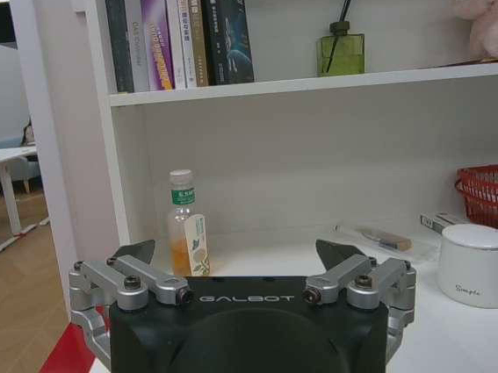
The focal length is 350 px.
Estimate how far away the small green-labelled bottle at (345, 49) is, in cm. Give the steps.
True span ≈ 9.6 cm
Edges: (317, 49), (364, 49)
Apparent span = 364 − 317 = 47 px
Distance from the camera = focal length × true span / apparent span = 350 × 9.6 / 47 = 71.5 cm
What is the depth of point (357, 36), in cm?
71.9
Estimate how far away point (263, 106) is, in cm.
79.2
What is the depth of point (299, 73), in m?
0.722
